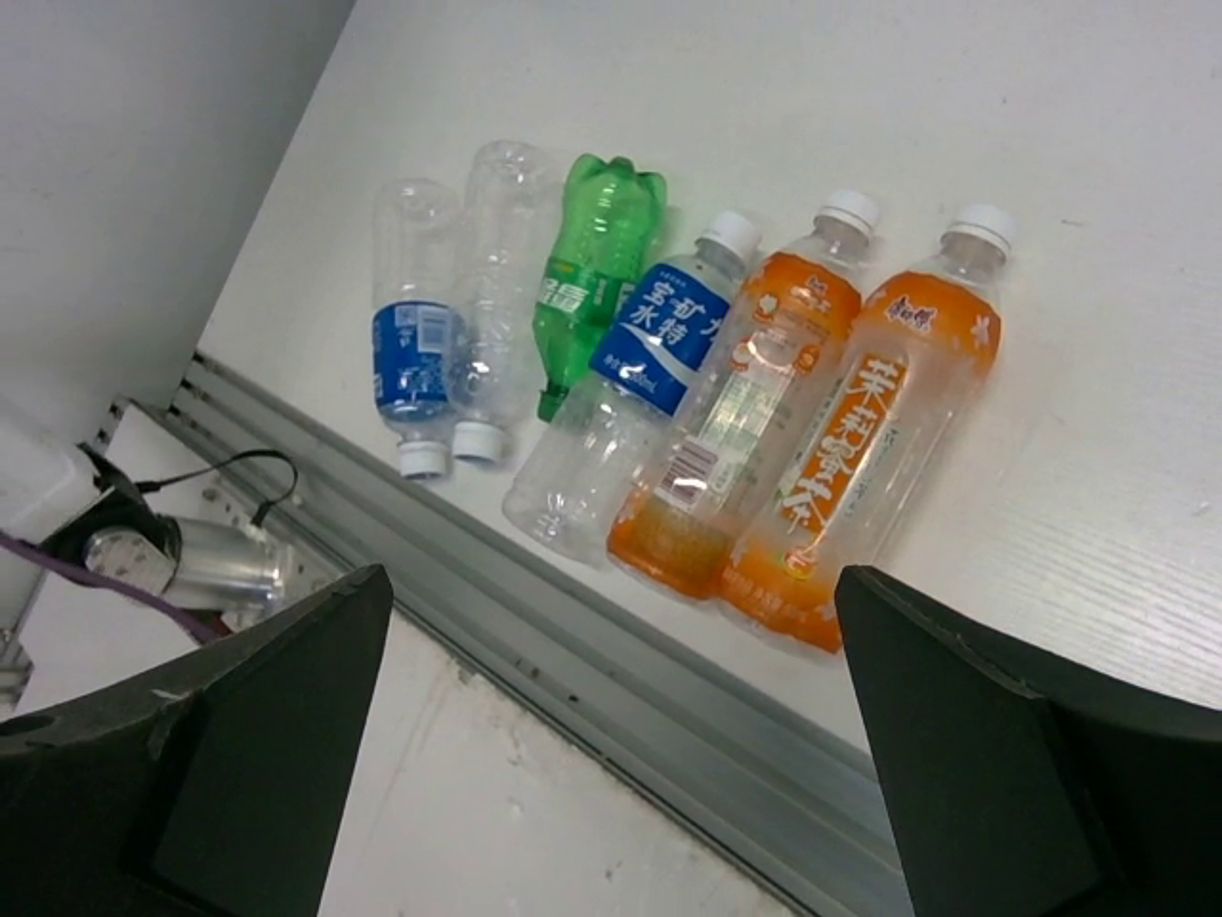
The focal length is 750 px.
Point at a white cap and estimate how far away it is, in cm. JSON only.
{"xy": [982, 220], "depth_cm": 33.5}
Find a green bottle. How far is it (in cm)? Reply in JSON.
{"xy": [613, 201], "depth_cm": 43.1}
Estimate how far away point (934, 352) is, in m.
0.32
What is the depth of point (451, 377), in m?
0.47
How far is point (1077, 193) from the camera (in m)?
0.36
